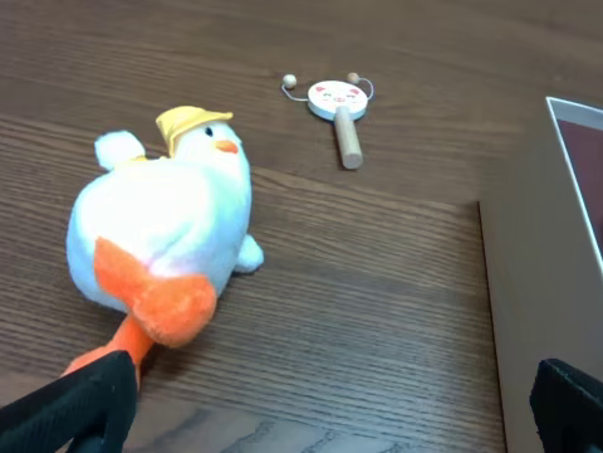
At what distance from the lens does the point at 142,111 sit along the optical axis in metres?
0.32

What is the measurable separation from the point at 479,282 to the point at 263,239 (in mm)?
140

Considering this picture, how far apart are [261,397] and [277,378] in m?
0.01

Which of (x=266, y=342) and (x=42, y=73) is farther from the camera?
(x=42, y=73)

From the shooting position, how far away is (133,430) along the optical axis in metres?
0.19

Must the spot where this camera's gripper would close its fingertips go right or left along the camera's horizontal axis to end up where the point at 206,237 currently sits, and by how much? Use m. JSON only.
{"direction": "left", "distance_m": 0.048}

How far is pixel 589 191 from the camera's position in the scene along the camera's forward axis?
10.46 inches

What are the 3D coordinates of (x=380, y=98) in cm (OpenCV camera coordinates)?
(7.1, -11.5, 36.2)

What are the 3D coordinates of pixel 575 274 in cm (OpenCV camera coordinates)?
(12.3, 2.2, 17.1)

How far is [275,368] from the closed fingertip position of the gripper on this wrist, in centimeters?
12.3

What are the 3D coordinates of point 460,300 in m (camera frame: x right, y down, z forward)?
(0.098, 0.045, 0.243)

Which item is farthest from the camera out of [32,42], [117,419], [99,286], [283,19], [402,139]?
[283,19]

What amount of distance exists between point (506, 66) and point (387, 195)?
0.860 ft

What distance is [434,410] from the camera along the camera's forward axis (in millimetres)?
202

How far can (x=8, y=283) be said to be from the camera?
0.23 m

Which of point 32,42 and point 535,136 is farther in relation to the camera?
point 32,42

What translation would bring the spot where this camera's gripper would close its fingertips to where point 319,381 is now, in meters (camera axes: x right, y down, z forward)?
(0.002, 0.045, 0.112)

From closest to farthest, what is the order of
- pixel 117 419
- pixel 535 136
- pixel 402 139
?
pixel 117 419, pixel 535 136, pixel 402 139

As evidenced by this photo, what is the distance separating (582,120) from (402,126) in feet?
0.46

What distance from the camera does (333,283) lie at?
9.55 inches

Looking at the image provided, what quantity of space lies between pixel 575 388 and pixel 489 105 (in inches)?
14.16

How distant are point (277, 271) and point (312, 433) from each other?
0.09 metres

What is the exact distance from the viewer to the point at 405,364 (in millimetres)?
216

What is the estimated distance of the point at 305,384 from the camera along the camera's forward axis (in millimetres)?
206

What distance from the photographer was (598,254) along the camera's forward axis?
0.16 m

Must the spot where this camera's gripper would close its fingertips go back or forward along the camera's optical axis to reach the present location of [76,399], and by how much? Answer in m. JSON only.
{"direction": "back", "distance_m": 0.018}
